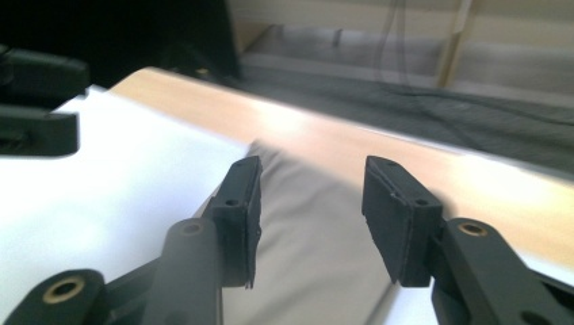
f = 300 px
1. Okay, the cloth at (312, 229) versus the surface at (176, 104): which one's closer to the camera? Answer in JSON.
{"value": "cloth at (312, 229)"}
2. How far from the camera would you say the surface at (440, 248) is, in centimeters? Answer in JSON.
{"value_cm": 6.4}
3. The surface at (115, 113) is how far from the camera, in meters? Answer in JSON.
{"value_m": 0.431}
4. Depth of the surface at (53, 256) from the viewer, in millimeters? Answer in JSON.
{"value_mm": 285}
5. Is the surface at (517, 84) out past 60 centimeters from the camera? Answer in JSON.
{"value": true}
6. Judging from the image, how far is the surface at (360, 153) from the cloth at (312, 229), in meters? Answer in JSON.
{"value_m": 0.125}
